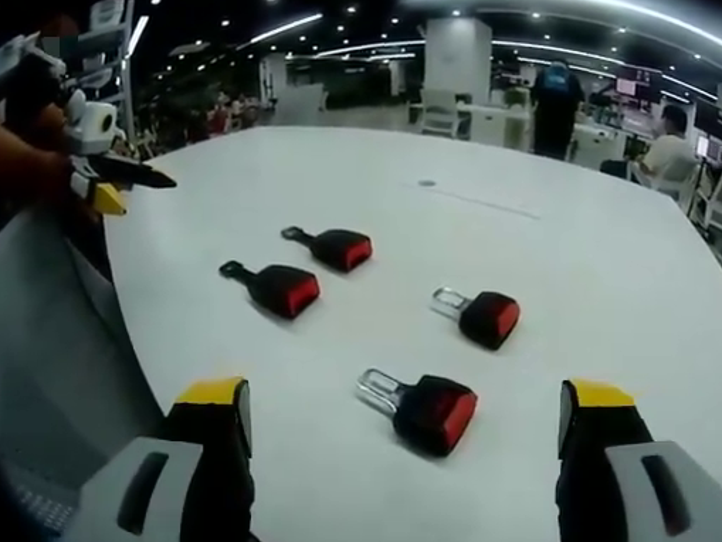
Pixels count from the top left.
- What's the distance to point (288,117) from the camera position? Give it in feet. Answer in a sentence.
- Point (288,117) sits 5.2 feet from the camera.
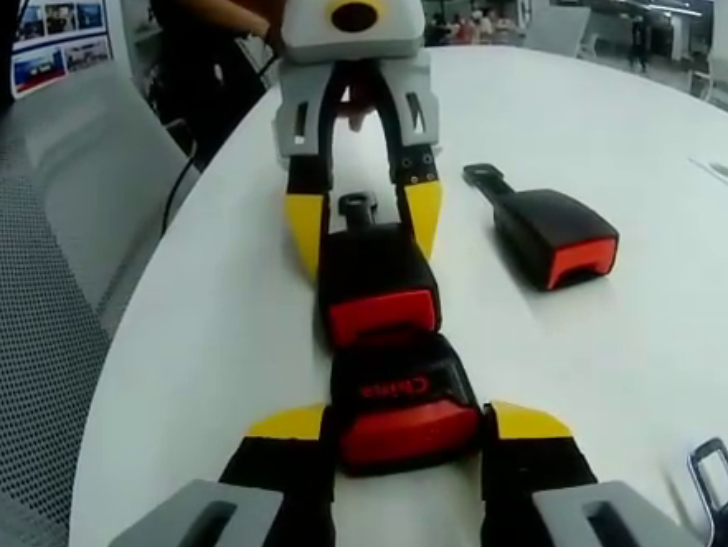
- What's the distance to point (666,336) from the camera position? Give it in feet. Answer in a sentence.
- Point (666,336) sits 0.4 feet from the camera.
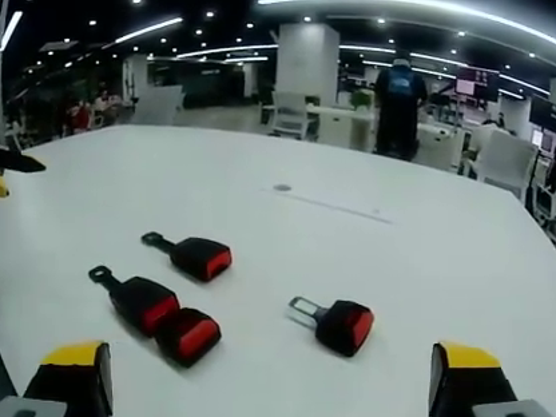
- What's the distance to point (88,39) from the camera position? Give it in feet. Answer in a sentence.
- Point (88,39) sits 13.7 feet from the camera.
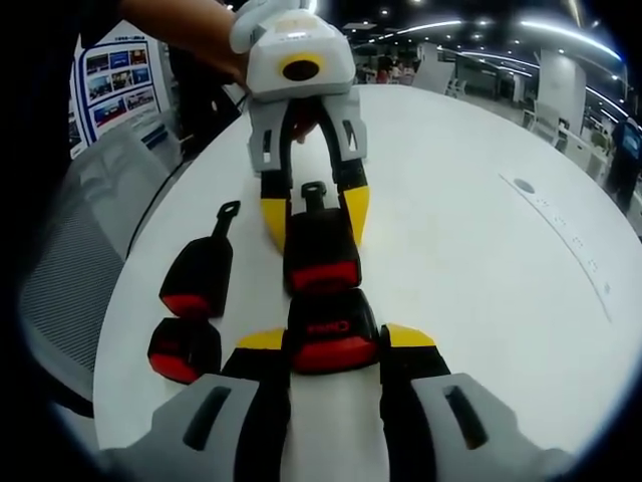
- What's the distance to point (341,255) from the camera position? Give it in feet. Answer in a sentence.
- Point (341,255) sits 0.4 feet from the camera.
